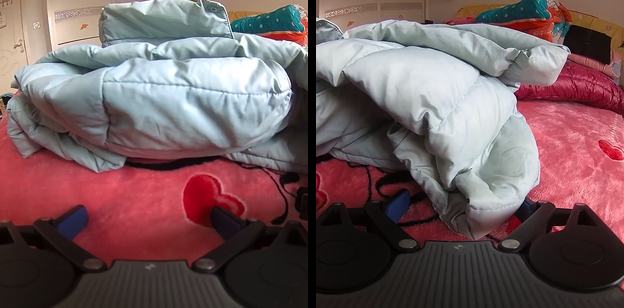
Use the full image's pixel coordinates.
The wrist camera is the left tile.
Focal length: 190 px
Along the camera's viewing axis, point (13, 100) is 14.5 centimetres out.
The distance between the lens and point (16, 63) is 172.8 centimetres.
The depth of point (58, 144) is 17.4 centimetres.
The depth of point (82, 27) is 170.0 centimetres.
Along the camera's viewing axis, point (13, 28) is 147.1 centimetres out.
